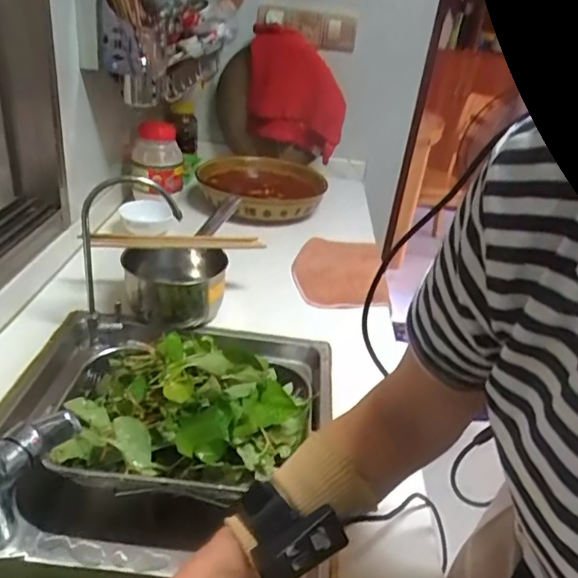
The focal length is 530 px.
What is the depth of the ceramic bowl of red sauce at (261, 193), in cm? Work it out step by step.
Edges: (195, 173), (328, 189)
Real size ≈ 32.7 cm
Apparent size = √((328 − 195)² + (189 − 173)²) = 134 px
Distance from the camera = focal length × real size ÷ apparent size = 530 × 32.7 ÷ 134 = 129.3 cm
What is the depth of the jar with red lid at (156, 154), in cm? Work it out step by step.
Edges: (155, 120), (155, 194)
Real size ≈ 16.3 cm
Apparent size = 194 − 120 = 74 px
Distance from the camera = focal length × real size ÷ apparent size = 530 × 16.3 ÷ 74 = 116.7 cm
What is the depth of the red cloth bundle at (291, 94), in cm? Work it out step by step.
Edges: (260, 27), (325, 164)
Real size ≈ 38.9 cm
Apparent size = √((325 − 260)² + (164 − 27)²) = 152 px
Distance from the camera = focal length × real size ÷ apparent size = 530 × 38.9 ÷ 152 = 135.6 cm
